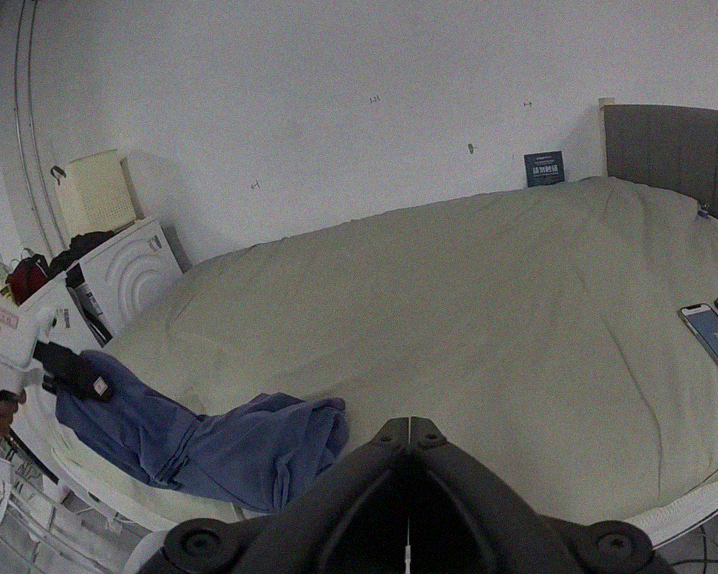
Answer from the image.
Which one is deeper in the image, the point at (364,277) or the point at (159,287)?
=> the point at (159,287)
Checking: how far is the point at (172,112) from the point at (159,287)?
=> approximately 887 mm
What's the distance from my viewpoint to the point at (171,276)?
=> approximately 1439 mm
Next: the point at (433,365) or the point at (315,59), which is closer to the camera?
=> the point at (433,365)
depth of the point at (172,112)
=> approximately 1224 mm
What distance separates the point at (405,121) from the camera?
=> approximately 1086 mm
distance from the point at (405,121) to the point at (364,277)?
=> approximately 773 mm
